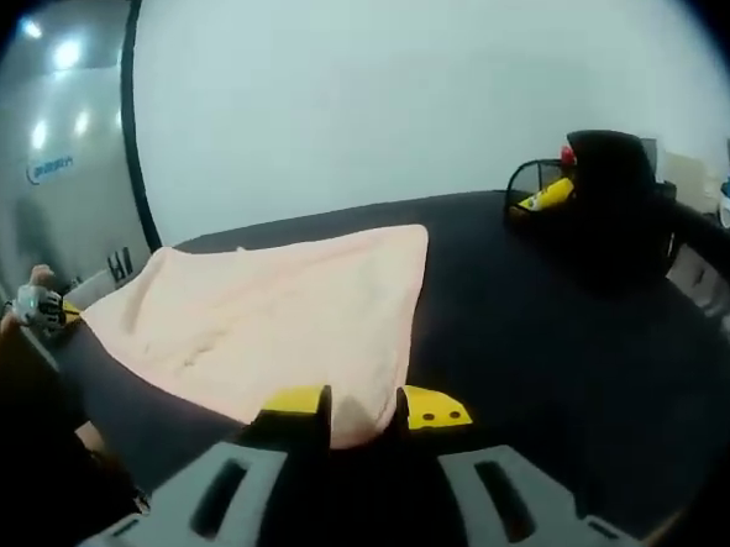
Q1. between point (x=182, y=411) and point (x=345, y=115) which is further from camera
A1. Point (x=345, y=115).

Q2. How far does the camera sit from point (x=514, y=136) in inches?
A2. About 19.2 inches.

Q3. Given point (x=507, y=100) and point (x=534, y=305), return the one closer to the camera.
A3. Point (x=534, y=305).

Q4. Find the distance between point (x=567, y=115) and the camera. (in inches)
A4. About 16.1 inches.

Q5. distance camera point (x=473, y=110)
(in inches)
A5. About 19.1 inches.

